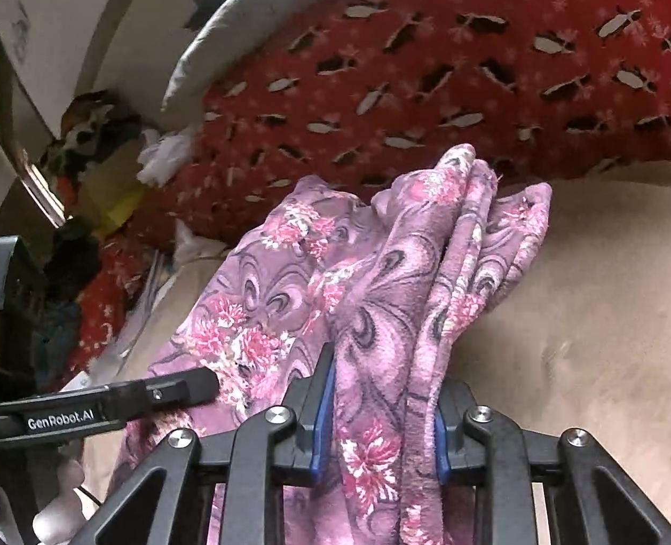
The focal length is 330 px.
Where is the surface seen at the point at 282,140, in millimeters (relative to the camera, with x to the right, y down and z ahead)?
(-78, -185, 439)

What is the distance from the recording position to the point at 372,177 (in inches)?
16.77

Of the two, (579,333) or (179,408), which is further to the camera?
(179,408)

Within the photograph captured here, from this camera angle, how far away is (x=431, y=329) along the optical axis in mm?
90

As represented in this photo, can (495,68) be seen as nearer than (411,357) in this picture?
No

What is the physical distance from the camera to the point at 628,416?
109 millimetres

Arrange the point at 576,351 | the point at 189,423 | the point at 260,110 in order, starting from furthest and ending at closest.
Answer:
the point at 260,110 → the point at 189,423 → the point at 576,351

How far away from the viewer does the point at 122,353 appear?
600mm

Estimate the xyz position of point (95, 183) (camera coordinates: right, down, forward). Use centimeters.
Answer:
(-76.7, -26.7, 81.5)

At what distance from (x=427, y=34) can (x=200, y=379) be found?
0.36 m

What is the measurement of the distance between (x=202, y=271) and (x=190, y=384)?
47.0 cm

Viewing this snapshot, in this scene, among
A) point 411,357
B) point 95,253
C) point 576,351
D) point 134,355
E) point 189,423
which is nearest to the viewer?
point 411,357

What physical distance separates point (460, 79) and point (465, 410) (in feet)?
1.06

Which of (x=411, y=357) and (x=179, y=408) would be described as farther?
(x=179, y=408)

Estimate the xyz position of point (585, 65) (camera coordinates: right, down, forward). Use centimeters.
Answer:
(23.3, -20.0, 20.1)

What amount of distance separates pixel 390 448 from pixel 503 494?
0.122 feet

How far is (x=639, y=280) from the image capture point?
149 mm

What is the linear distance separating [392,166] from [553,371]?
31.7 cm

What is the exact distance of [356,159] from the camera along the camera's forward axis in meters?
0.41

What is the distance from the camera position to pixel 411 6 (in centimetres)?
24.1

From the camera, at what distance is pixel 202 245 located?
0.72 metres

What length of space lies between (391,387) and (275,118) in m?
0.42

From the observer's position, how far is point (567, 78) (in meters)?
0.22
